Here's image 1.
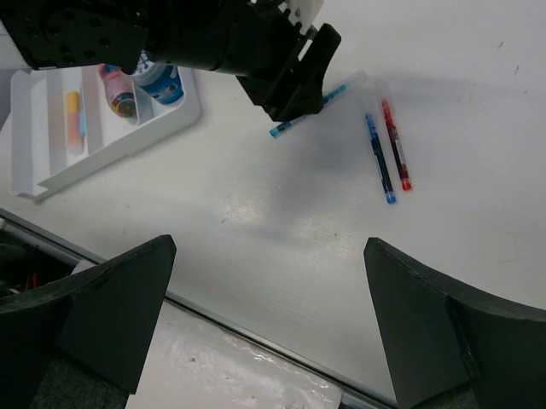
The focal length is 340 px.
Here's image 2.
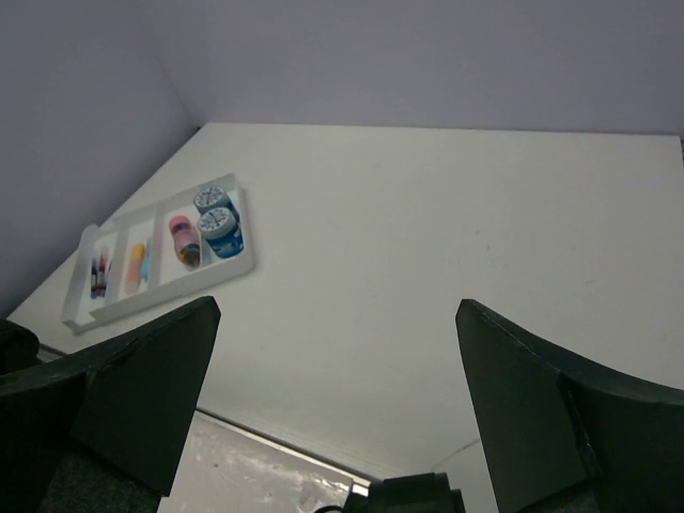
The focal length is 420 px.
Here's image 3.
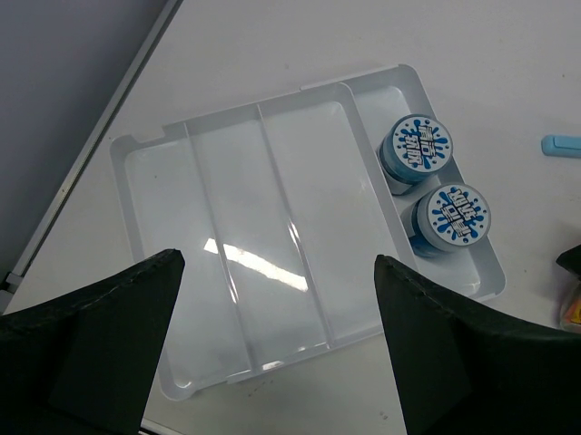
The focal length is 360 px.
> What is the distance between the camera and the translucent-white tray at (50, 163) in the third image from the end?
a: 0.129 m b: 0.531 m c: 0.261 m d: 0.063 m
b
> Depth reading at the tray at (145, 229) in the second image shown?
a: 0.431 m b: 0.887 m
b
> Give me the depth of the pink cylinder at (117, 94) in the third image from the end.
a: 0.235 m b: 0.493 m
b
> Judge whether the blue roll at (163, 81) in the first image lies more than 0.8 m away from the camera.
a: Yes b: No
b
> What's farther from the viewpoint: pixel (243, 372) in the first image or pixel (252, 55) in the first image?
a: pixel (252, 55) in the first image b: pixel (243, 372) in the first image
b
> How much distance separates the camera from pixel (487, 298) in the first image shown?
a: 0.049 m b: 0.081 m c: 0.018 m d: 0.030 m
b
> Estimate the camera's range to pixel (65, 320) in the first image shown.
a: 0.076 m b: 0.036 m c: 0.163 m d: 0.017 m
a
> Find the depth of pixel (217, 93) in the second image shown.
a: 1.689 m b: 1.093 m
b
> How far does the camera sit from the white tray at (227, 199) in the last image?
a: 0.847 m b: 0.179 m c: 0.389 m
c
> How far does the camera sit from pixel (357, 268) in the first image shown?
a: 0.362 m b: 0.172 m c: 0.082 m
a
